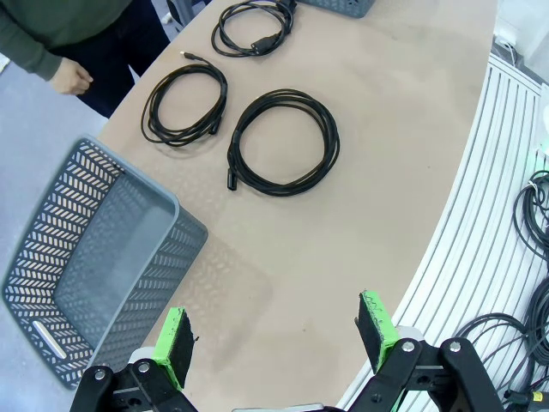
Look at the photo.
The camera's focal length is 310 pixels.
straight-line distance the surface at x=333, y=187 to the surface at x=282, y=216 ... 0.084 meters
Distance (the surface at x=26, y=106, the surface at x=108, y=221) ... 2.194 meters
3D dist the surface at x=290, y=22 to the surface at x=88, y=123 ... 1.552 meters
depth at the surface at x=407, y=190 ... 0.427 meters
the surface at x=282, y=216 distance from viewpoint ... 0.437 meters
